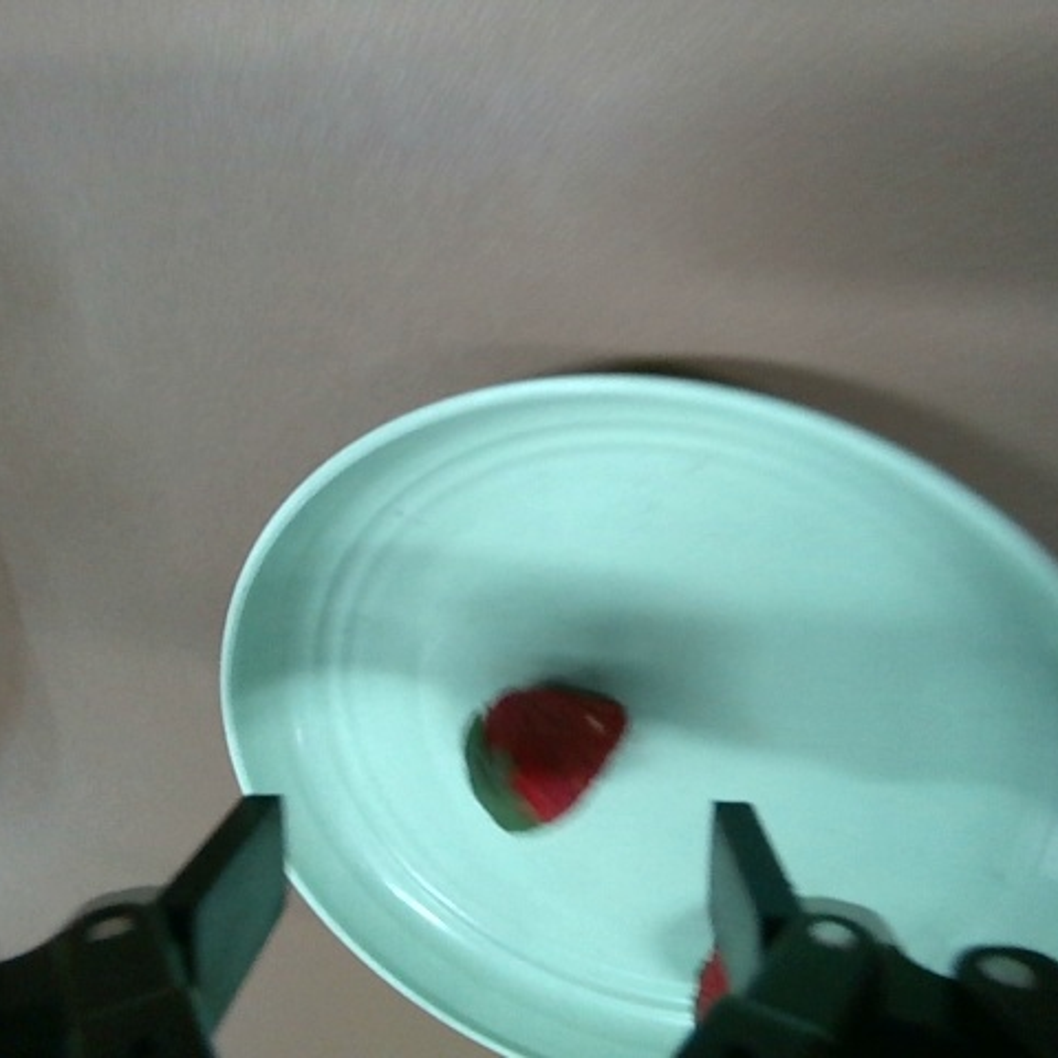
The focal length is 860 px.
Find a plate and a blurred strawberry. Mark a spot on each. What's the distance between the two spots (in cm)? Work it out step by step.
Plate: pixel (829, 642), depth ≈ 17.8 cm
Blurred strawberry: pixel (545, 754), depth ≈ 18.6 cm
Offset in the image plane ≈ 6.5 cm
Depth offset = 18.6 - 17.8 = 0.8 cm
Total distance = √(offset in the image plane² + depth offset²) = √(6.5² + 0.8²) = 6.5 cm
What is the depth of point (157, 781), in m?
0.270
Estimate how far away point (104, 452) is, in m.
0.218
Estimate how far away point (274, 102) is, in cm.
16.6
